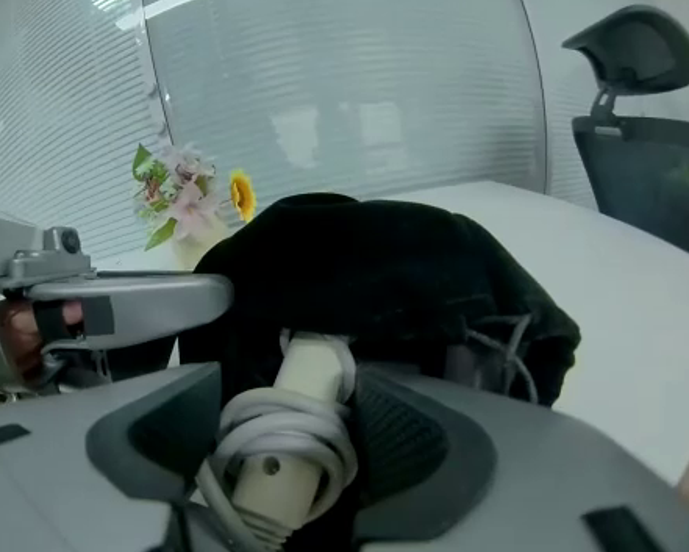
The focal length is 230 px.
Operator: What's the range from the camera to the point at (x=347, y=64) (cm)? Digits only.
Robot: 42.0
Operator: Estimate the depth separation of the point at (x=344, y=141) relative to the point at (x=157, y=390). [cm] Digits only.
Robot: 45.1
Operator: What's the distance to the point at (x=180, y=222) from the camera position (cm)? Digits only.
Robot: 25.4
